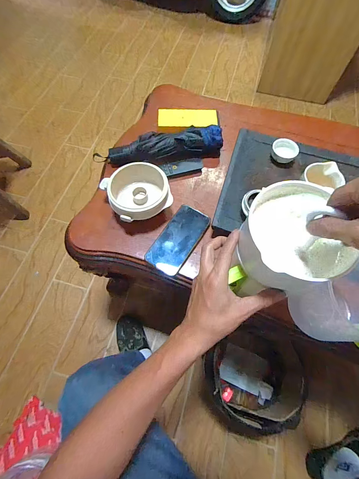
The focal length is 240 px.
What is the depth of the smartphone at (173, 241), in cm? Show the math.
Opposite edges: (199, 211), (158, 269)
Actual span parallel to the image plane ≈ 15.0 cm
Apparent span = √((199 - 158)² + (269 - 211)²) = 71 px
Distance = focal length × actual span / apparent span = 240 × 15.0 / 71 = 50.7 cm
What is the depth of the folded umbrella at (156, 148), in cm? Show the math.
Opposite edges: (103, 158), (223, 145)
Actual span parallel to the image plane ≈ 28.5 cm
Apparent span = √((223 - 103)² + (158 - 145)²) = 121 px
Distance = focal length × actual span / apparent span = 240 × 28.5 / 121 = 56.5 cm
